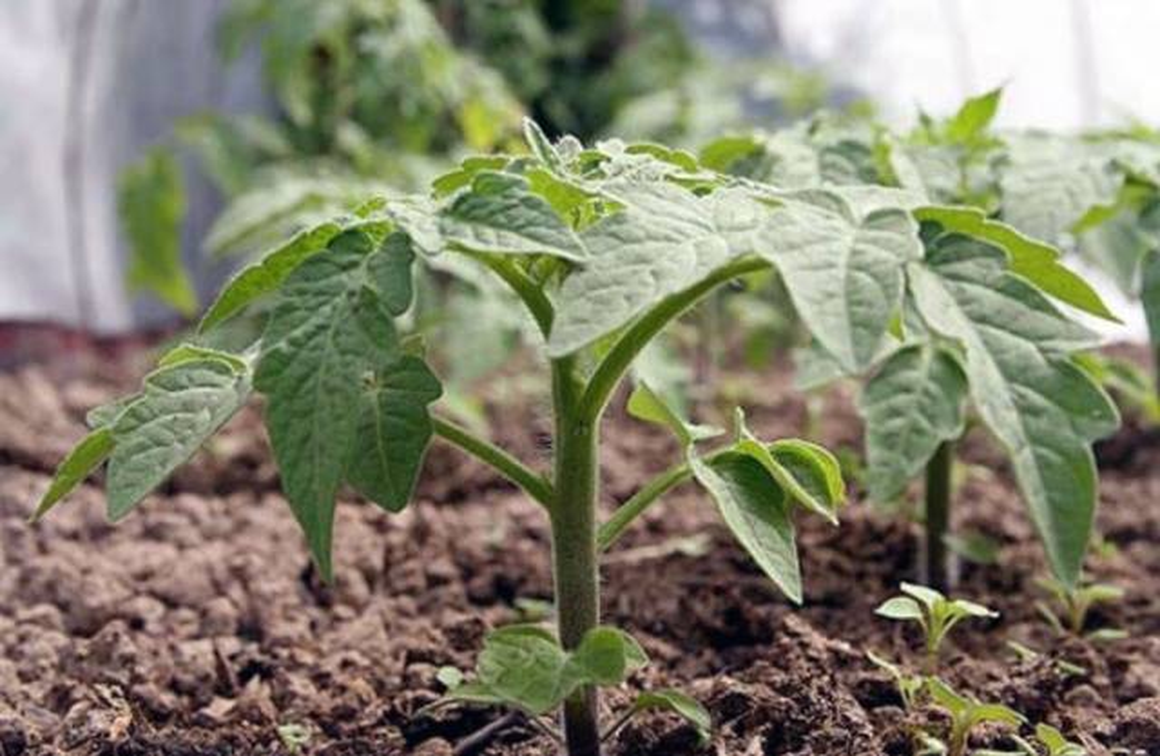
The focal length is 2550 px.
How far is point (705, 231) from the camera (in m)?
0.545
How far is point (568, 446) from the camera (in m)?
0.607
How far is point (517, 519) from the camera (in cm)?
91.1
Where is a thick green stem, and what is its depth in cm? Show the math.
Location: (939, 519)
Endpoints: (937, 590), (945, 441)
Size in pixels = √((945 − 937)² + (590 − 441)²) = 149 px
True size ≈ 4.7 cm
Distance from the camera = focal length × true size / size in pixels = 2550 × 4.7 / 149 = 80.4 cm
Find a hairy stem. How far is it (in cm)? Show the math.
Location: (649, 332)
Endpoints: (580, 401), (758, 258)
Size in pixels = √((758 − 580)² + (401 − 258)²) = 228 px
True size ≈ 5.2 cm
Distance from the camera = focal length × true size / size in pixels = 2550 × 5.2 / 228 = 58.2 cm
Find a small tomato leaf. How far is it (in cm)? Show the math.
Location: (1023, 383)
Endpoints: (954, 234), (1077, 575)
Size in pixels = √((1077 − 954)² + (575 − 234)²) = 363 px
True size ≈ 7.7 cm
Distance from the camera = focal length × true size / size in pixels = 2550 × 7.7 / 363 = 54.1 cm
